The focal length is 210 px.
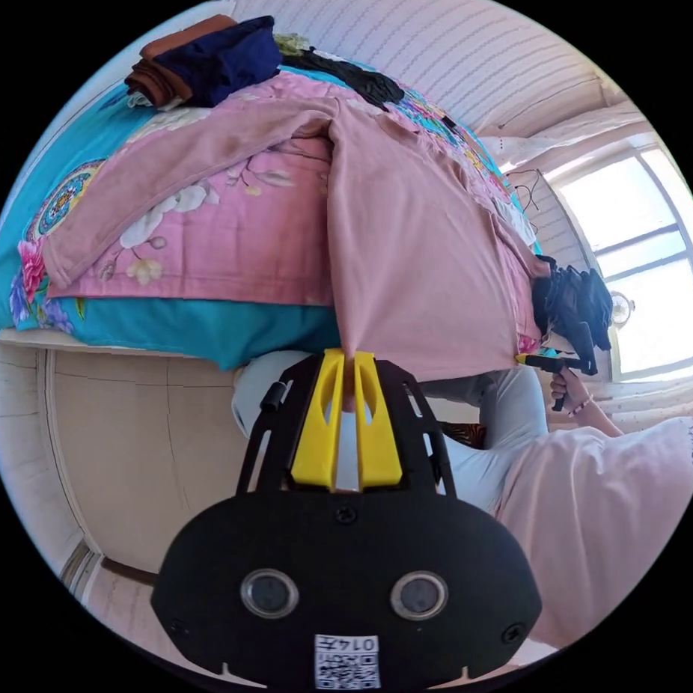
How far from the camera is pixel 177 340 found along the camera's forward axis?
22.8 cm

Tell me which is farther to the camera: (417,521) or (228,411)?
(228,411)

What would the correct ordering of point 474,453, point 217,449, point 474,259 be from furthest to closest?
point 217,449 → point 474,259 → point 474,453

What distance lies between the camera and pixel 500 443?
404mm

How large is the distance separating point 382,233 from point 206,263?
0.24m

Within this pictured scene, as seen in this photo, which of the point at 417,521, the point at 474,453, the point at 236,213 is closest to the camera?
the point at 417,521

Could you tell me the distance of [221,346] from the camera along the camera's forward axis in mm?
239

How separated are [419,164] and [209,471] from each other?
47.89 inches

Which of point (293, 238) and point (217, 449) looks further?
point (217, 449)

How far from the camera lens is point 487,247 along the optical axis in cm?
46.4

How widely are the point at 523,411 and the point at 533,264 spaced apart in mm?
673

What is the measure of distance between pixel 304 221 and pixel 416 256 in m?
0.18

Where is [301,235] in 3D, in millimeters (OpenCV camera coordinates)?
(-59, -146, 252)

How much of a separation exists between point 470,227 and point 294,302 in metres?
0.50

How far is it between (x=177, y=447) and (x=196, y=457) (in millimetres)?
83

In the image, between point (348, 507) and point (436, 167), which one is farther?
point (436, 167)

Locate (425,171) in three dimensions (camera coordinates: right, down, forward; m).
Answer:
(0.201, -0.456, 0.411)

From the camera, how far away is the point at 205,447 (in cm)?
63.8

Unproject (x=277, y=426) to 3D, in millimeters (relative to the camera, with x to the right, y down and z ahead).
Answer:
(-27, 30, 75)

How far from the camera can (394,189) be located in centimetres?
32.2

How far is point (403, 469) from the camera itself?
0.06 meters

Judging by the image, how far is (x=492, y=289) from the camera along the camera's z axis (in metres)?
0.43

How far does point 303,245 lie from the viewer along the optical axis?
25.3cm
